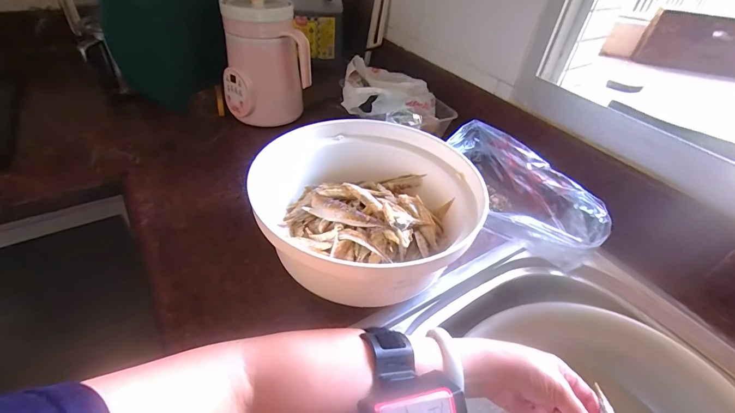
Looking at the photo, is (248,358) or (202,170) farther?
(202,170)

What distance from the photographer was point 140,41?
27.50 inches

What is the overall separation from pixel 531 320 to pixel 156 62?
855mm

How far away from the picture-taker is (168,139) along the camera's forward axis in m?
0.58

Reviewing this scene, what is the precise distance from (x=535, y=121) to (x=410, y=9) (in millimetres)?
359

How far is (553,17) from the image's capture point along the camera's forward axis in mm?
507

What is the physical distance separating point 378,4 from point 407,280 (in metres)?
0.67

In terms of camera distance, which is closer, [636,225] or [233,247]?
[233,247]

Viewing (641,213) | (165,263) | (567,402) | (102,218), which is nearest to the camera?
(567,402)

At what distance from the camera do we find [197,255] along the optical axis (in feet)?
1.31

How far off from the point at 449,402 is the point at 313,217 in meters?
0.26

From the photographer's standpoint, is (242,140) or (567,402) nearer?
(567,402)

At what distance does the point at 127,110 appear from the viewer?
65.8 cm

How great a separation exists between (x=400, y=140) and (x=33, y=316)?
0.64m

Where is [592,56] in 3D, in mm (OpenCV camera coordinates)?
(432, -288, 688)

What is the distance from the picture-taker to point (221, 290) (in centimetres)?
37.6

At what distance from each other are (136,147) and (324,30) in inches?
17.67

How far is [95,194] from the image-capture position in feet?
1.60

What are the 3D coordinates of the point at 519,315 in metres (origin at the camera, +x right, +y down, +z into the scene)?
(0.182, 0.131, 0.430)

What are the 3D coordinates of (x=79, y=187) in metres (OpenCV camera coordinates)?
(-0.380, -0.025, 0.473)

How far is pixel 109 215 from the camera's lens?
543mm

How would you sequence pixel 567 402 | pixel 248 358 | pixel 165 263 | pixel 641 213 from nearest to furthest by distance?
pixel 248 358 < pixel 567 402 < pixel 165 263 < pixel 641 213

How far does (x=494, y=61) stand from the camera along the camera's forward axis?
0.61m
